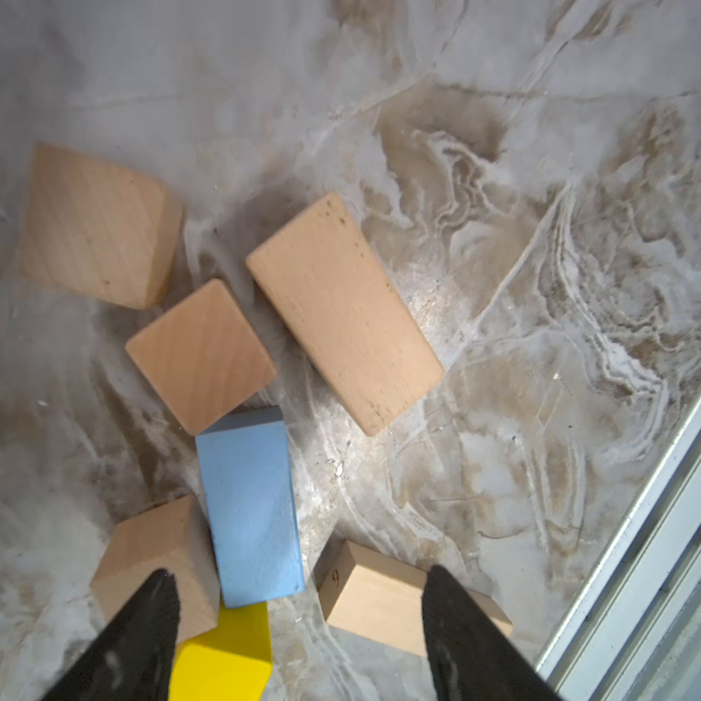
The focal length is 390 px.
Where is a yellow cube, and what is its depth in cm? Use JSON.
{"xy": [224, 661], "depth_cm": 12.1}
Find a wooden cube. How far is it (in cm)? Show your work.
Location: (201, 355)
Edges: (170, 309), (238, 405)
Apparent size = sqrt((238 - 170)**2 + (405 - 309)**2) = 118 px
Actual size ~ 3.0 cm
Distance = focal length * actual size / apparent size = 390 * 3.0 / 118 = 9.9 cm
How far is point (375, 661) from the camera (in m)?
0.168
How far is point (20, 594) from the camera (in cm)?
13.8
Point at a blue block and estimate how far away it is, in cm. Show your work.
Location: (252, 516)
Edges: (208, 513), (294, 501)
Apparent size = sqrt((294 - 208)**2 + (513 - 501)**2) = 87 px
Actual size ~ 2.8 cm
Distance = focal length * actual size / apparent size = 390 * 2.8 / 87 = 12.6 cm
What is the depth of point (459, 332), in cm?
14.6
